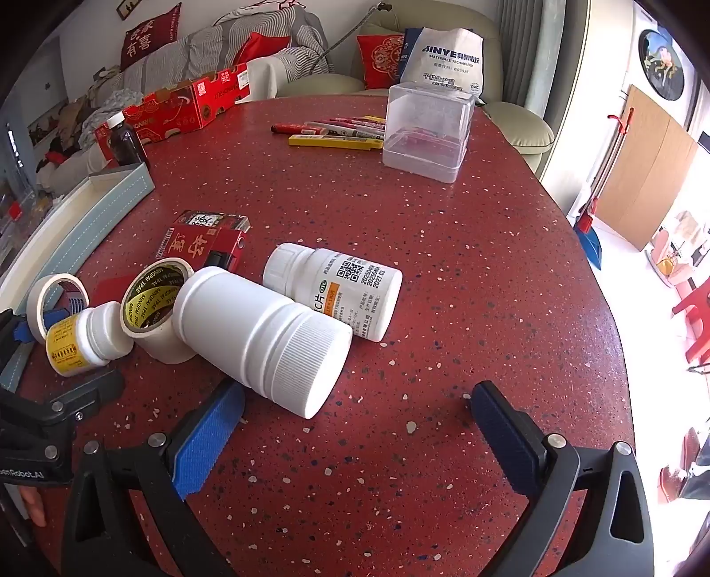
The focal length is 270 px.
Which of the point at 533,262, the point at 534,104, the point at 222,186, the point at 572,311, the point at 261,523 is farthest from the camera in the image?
the point at 534,104

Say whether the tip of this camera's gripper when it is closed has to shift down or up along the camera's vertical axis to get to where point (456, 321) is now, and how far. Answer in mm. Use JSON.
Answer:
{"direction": "up", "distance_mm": 28}

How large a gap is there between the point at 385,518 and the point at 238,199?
9.09 inches

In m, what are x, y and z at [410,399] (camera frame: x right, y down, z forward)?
(0.023, 0.041, 0.112)

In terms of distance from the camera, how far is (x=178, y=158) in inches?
10.59

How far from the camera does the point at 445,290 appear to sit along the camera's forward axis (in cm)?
14.5

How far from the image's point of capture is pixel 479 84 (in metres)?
0.699

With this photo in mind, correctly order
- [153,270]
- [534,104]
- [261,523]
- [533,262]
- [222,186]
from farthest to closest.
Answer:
[534,104], [222,186], [533,262], [153,270], [261,523]

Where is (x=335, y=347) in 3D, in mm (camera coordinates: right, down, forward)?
(-7, 14, 89)

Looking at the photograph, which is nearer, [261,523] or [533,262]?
[261,523]

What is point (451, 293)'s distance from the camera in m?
0.144

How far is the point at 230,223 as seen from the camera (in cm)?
16.2

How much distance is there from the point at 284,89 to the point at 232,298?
1021mm

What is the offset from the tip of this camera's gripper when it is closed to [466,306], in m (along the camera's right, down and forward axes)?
(0.057, -0.035, 0.010)

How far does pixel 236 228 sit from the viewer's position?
0.160 m

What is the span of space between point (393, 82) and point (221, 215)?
112.1 cm

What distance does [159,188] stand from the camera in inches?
8.78

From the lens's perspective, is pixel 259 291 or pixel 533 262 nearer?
pixel 259 291

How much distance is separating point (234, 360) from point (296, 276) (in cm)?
4.1

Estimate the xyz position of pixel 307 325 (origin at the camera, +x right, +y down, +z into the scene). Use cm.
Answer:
(-1.6, 0.7, 8.9)

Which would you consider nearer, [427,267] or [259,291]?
[259,291]

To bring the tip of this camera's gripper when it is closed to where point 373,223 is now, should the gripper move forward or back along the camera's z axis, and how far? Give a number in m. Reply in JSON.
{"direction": "forward", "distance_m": 0.047}

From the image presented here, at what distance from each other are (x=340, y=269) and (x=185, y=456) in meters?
0.088

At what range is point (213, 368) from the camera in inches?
4.61

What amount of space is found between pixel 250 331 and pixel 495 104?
45.72 inches

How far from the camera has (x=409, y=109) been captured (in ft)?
0.583

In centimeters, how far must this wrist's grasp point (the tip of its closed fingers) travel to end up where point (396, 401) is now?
2.4
